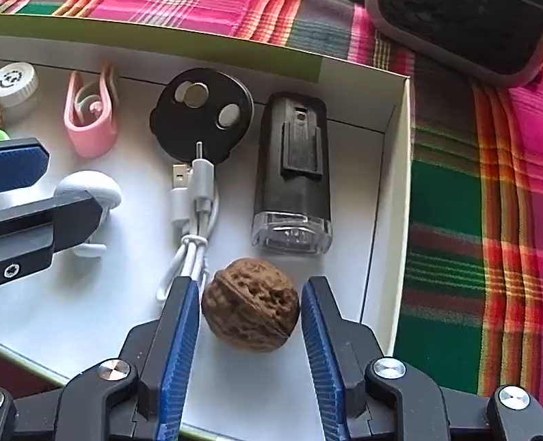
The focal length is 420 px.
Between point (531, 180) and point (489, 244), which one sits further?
point (531, 180)

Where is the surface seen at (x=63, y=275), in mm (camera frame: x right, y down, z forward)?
(-77, 22, 142)

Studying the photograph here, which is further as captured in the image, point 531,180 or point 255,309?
point 531,180

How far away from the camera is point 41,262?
0.330 feet

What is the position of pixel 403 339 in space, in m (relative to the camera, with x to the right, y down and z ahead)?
(0.048, 0.043, 0.142)

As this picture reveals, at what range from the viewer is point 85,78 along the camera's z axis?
0.632ft

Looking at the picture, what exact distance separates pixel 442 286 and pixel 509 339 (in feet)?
0.120

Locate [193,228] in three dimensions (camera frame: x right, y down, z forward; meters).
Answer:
(-0.028, 0.003, 0.148)

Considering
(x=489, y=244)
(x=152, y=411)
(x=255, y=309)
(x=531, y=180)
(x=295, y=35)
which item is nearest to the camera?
(x=152, y=411)

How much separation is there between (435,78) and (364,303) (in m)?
0.144

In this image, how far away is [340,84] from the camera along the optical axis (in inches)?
6.73

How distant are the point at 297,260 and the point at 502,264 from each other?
90 millimetres

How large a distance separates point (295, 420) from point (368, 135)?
0.124 m

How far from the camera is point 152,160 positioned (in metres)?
0.171

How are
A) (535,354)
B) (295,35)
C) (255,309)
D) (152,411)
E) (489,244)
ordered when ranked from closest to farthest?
(152,411), (255,309), (535,354), (489,244), (295,35)

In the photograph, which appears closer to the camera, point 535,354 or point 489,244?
point 535,354

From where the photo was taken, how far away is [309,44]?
224mm

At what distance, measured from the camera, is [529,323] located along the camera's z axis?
0.146 m

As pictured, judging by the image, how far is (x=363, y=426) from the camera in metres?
0.072

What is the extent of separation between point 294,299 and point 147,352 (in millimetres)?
49

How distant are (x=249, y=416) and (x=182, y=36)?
0.152 metres

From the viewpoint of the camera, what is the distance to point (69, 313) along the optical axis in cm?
13.5

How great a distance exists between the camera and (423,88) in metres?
0.213
